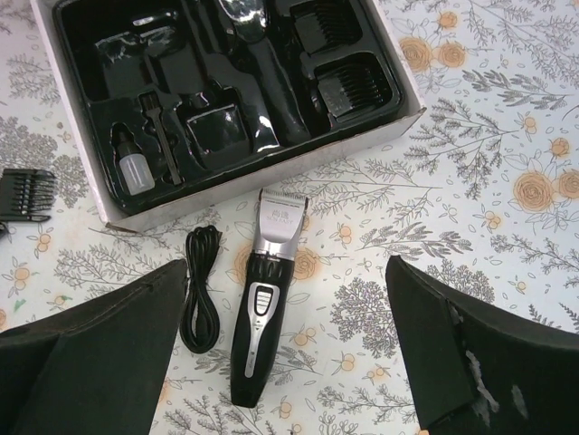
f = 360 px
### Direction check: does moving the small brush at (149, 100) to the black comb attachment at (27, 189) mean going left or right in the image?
left

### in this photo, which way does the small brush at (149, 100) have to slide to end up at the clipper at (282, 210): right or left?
right

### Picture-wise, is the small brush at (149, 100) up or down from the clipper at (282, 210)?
up

